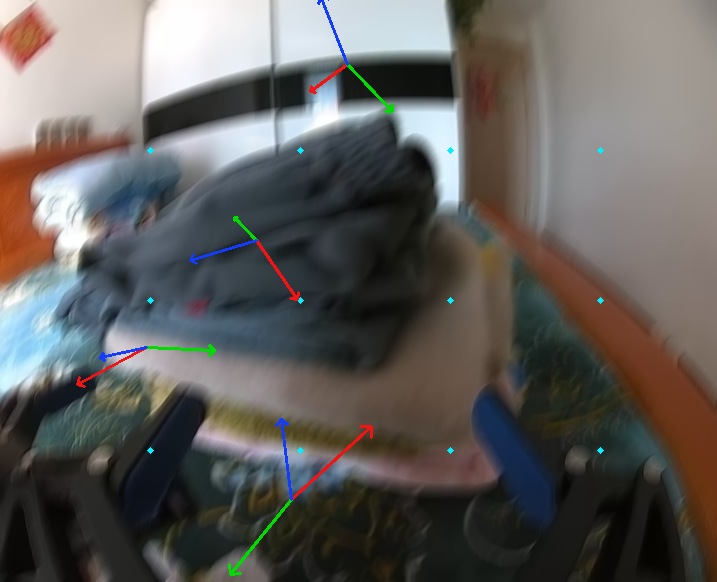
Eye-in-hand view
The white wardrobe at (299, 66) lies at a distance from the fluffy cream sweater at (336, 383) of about 1891 millimetres.
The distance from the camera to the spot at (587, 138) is 1730 millimetres.
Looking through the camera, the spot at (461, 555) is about 148 millimetres away.
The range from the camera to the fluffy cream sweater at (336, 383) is 169 millimetres.
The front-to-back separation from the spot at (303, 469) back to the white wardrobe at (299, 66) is 1267 millimetres.
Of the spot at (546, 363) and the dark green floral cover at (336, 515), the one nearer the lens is the dark green floral cover at (336, 515).
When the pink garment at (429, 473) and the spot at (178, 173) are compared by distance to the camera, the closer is the pink garment at (429, 473).
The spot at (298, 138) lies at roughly 1663 millimetres from the camera.
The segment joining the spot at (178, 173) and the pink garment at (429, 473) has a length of 1786 millimetres.
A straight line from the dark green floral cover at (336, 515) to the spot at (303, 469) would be 51 millimetres long.
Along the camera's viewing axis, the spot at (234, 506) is 185 millimetres out.
